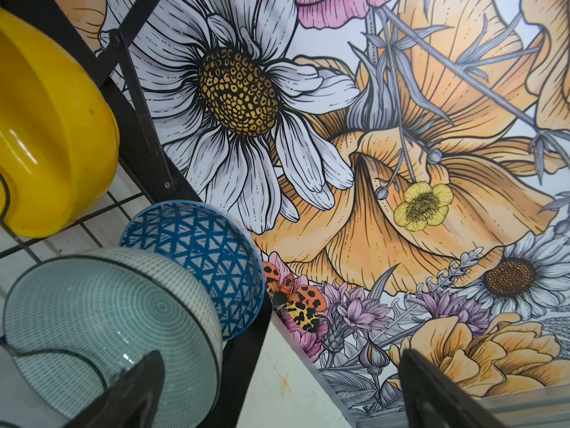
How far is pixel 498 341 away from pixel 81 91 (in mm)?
511

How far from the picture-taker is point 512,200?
10.66 inches

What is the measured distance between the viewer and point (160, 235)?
20.7cm

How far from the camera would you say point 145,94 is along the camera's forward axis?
1.021 ft

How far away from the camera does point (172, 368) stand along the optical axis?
6.56 inches

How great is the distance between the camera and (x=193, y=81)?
0.29 m

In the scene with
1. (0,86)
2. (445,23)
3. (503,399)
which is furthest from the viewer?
(503,399)

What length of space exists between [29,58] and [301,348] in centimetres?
44.0

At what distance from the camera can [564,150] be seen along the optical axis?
247 mm

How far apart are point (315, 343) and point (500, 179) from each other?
1.099ft

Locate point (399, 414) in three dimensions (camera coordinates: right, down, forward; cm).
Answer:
(20.8, 33.9, 41.6)

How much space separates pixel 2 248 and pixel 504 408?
60.6 cm

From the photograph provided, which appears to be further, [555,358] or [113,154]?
[555,358]

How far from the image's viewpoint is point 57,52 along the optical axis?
122 millimetres

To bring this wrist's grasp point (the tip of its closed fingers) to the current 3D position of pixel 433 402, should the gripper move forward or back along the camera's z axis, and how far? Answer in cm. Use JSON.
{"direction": "back", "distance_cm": 2.1}

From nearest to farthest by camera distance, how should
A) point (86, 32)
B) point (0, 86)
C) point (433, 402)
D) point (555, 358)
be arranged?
point (433, 402), point (0, 86), point (86, 32), point (555, 358)

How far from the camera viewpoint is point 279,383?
298 mm

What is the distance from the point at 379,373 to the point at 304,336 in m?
0.14

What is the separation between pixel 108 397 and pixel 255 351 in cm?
14.7

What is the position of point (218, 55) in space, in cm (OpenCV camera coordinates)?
(-7.5, -16.7, 27.9)

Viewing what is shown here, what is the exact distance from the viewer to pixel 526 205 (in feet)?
0.89

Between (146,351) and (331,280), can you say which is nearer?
(146,351)

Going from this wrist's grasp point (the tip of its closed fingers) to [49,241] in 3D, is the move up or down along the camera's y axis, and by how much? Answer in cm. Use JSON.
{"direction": "up", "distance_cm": 3.8}

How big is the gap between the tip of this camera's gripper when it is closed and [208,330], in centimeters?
4.1

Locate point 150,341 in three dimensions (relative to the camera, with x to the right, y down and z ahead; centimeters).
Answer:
(-10.2, 9.0, 17.5)

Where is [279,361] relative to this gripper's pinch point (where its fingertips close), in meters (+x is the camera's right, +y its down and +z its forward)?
(-0.005, 0.133, 0.225)

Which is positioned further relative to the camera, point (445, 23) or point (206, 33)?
point (206, 33)
